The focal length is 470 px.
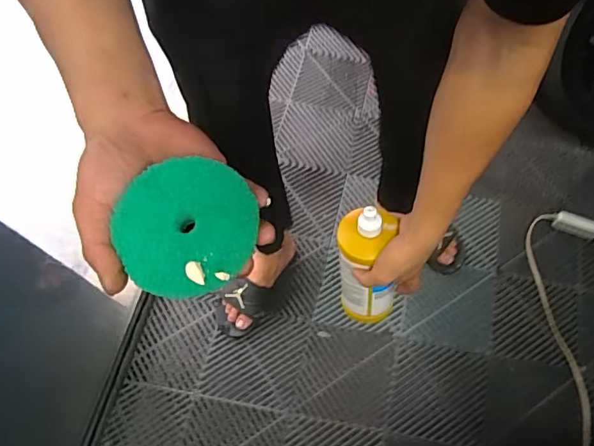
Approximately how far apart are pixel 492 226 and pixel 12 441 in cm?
126.2

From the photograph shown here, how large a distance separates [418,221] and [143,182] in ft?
0.954

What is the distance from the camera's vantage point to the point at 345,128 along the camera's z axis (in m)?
1.253

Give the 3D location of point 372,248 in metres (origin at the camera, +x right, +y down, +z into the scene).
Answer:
(0.098, 0.033, 0.585)

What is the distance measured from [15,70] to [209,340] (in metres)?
1.223

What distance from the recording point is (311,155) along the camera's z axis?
1.215 m

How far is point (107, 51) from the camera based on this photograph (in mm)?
363

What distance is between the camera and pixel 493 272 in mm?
1004

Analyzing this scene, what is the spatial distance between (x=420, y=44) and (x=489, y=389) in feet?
2.271

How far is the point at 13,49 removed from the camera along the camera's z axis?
5.583ft

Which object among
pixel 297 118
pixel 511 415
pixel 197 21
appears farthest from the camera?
pixel 297 118

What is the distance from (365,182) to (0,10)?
133.5 cm

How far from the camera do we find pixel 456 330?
95.9 centimetres

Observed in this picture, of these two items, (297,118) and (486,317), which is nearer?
(486,317)

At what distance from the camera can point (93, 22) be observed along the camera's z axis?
14.27 inches

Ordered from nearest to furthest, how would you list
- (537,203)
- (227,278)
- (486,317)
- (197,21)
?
(227,278) < (197,21) < (486,317) < (537,203)

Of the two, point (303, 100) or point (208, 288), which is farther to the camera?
point (303, 100)

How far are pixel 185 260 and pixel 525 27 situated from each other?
294 mm

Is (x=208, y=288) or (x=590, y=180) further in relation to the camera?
(x=590, y=180)

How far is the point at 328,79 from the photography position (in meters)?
1.315

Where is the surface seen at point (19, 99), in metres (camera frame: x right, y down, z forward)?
(-0.868, -0.383, 1.683)

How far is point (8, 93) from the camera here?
165.9cm

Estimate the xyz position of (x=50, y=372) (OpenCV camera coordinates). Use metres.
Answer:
(-0.633, 0.395, 1.295)
